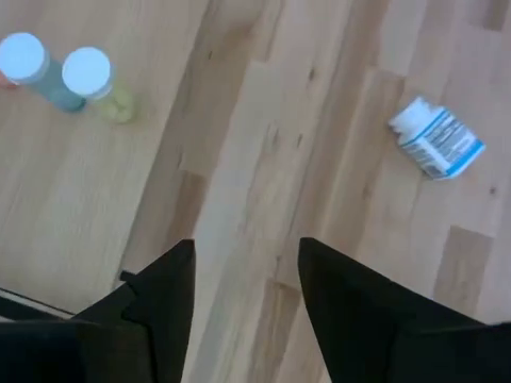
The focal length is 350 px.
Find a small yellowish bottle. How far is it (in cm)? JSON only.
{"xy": [87, 67], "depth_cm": 18.2}
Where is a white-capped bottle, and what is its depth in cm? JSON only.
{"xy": [440, 143], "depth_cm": 34.1}
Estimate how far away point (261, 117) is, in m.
0.391
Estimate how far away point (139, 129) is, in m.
0.243
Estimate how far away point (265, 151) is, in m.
0.387
